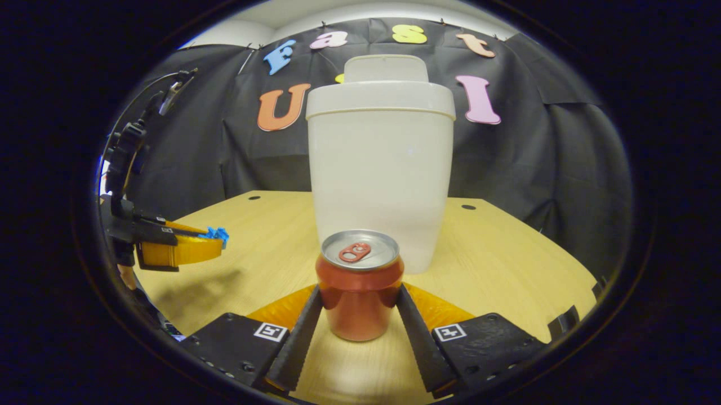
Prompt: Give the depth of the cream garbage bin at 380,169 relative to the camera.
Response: Approx. 212 millimeters

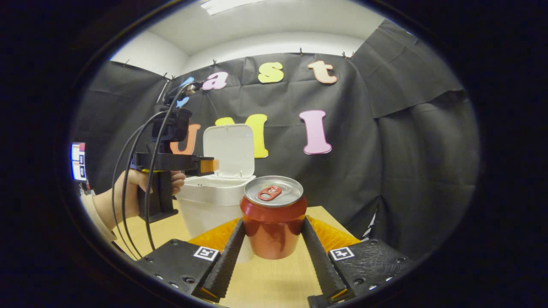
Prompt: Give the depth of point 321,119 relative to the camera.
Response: Approx. 761 millimeters

